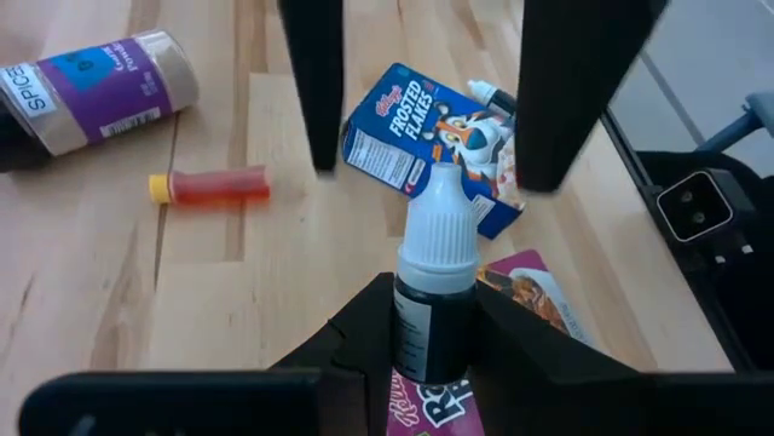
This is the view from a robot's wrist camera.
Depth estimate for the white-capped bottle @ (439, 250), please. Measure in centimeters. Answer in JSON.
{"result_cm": 7.8}

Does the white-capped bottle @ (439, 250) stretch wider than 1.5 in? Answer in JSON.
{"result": false}

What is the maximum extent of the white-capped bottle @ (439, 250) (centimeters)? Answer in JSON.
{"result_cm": 4.9}

